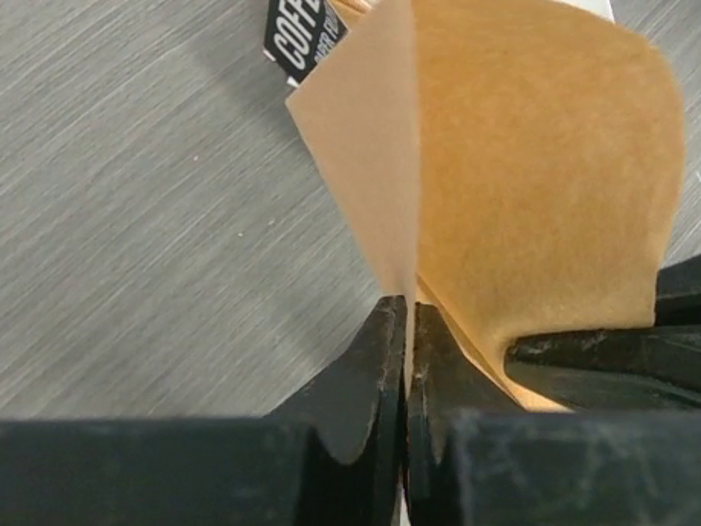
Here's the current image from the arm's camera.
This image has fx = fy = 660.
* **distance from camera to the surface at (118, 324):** 42.0 cm
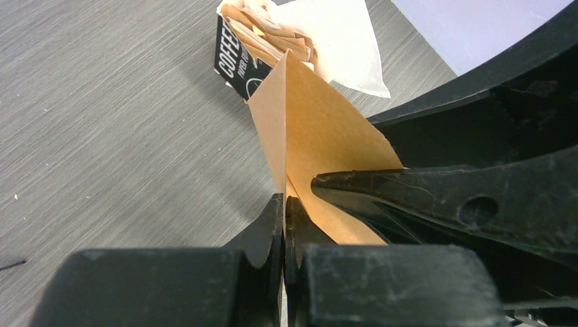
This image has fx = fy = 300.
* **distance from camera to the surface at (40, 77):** 37.6 cm
